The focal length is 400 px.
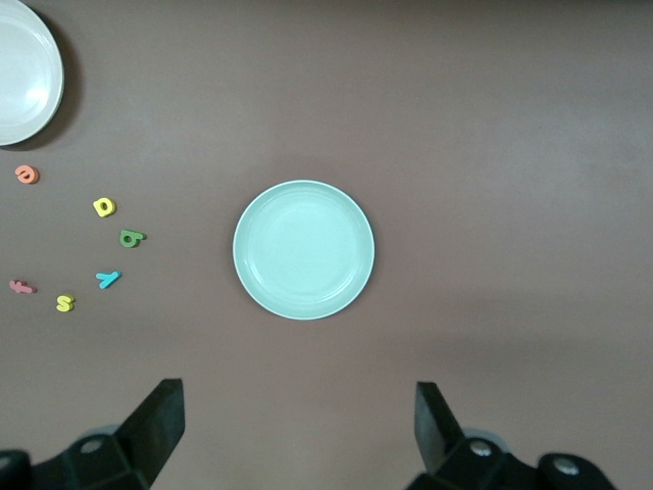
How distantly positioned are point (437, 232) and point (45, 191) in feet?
1.892

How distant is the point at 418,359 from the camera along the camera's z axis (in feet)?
1.978

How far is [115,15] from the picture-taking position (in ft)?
1.777

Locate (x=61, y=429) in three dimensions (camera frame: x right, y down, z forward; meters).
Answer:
(-0.424, 0.289, 0.620)

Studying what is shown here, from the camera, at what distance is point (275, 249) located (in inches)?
22.66

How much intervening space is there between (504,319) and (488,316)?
0.025 metres

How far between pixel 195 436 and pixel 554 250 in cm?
62.2

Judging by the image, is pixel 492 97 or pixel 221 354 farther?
pixel 221 354

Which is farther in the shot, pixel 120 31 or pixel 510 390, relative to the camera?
pixel 510 390

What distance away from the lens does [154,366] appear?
0.606 metres

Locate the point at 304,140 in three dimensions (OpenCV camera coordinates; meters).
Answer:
(-0.035, -0.151, 0.562)

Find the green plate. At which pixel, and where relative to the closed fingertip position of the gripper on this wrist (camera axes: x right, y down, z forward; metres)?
[303,250], offset (-0.026, -0.054, 0.413)

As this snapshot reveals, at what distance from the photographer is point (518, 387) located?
60.8cm

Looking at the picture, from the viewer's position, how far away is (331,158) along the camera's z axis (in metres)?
0.565

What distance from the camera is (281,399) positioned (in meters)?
0.612

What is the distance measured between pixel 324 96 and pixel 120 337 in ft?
1.548

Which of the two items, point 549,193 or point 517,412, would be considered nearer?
point 549,193

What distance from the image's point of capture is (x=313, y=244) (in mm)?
576
